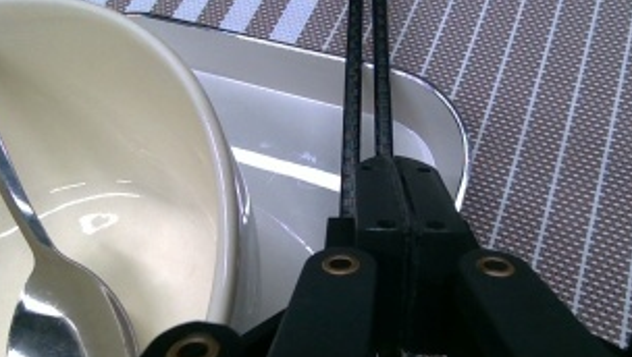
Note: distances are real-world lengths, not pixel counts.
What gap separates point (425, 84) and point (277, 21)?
0.07m

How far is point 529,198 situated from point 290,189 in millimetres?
74

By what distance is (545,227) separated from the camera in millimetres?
128

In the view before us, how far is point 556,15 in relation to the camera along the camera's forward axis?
15.7 centimetres

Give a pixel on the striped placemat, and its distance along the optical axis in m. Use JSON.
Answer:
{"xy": [589, 88], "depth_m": 0.143}

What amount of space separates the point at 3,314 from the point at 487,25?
181 millimetres

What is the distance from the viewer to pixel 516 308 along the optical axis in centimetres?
6.0

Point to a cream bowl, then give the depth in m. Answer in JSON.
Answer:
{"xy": [102, 140], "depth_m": 0.128}

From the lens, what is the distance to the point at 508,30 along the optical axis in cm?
15.8

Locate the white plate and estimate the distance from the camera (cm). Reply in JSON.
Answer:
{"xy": [331, 127], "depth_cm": 15.2}

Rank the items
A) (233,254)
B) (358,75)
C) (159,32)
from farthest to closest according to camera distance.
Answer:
(159,32)
(358,75)
(233,254)

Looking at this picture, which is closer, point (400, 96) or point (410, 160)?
point (410, 160)

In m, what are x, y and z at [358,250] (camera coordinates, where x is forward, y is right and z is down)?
(0.074, 0.007, 0.012)

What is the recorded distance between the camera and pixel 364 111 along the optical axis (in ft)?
0.50

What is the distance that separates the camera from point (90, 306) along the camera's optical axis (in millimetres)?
111

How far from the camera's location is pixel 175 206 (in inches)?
5.30

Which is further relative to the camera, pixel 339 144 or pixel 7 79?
pixel 339 144

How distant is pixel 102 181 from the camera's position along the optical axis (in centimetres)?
13.9

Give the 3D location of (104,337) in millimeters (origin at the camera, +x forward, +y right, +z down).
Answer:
(108, -48, 37)
